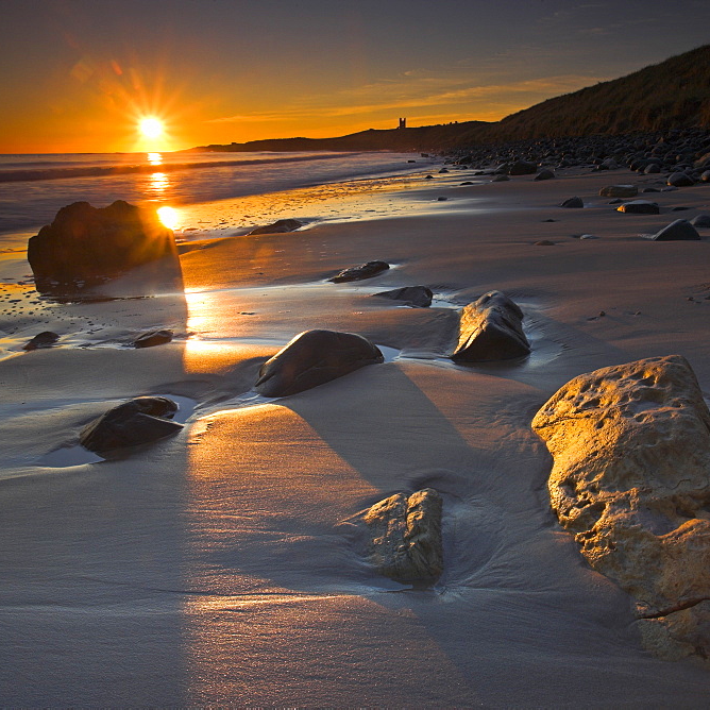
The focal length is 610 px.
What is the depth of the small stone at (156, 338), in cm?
352.5
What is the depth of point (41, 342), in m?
3.762
